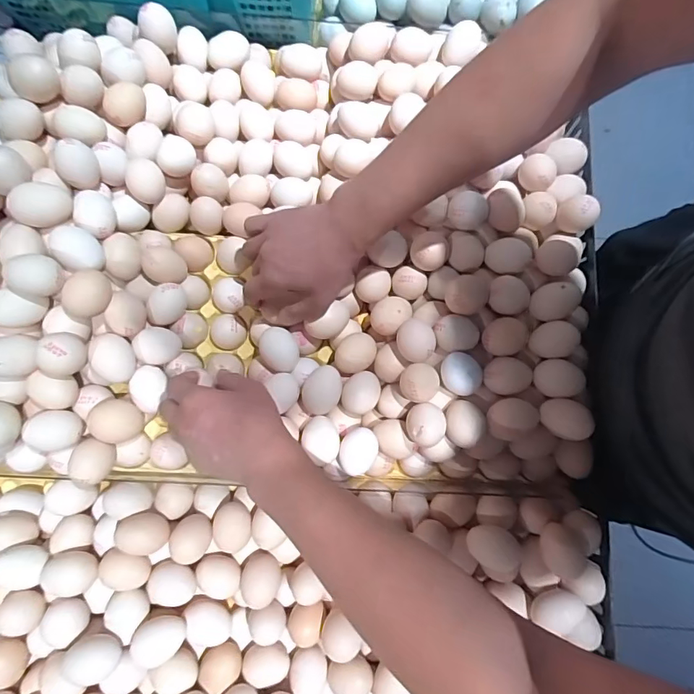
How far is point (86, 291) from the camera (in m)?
0.458
